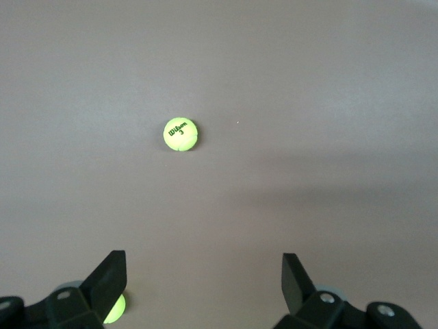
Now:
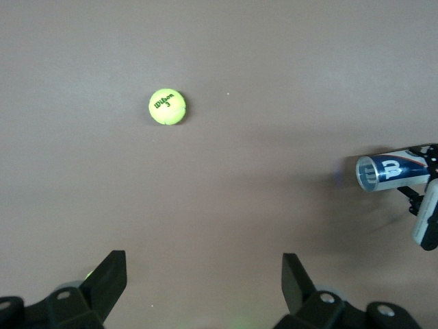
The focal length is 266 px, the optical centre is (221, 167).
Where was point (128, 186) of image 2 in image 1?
[140, 208]
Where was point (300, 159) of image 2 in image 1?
[307, 184]
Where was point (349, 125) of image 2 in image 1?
[354, 152]
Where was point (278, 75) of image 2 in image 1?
[285, 105]
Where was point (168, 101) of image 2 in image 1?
[181, 129]
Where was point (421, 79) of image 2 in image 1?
[422, 109]
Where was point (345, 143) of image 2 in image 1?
[351, 169]
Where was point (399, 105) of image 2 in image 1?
[402, 133]
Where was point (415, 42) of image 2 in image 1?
[414, 75]
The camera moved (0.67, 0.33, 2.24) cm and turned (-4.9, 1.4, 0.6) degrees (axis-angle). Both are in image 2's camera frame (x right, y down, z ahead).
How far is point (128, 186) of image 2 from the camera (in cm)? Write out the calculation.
In image 1: (140, 208)
Lens distortion: small
Without the rotation = (140, 208) rotated by (4.9, -1.4, -0.6) degrees = (134, 186)
Shift in x = 134 - 128 = 6 px, too small to triangulate
Depth ≈ 57.9 cm
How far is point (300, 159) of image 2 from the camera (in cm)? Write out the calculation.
In image 1: (307, 184)
Lens distortion: small
Without the rotation = (307, 184) rotated by (4.9, -1.4, -0.6) degrees = (300, 160)
Shift in y = 160 - 159 = 1 px, too small to triangulate
Depth ≈ 57.9 cm
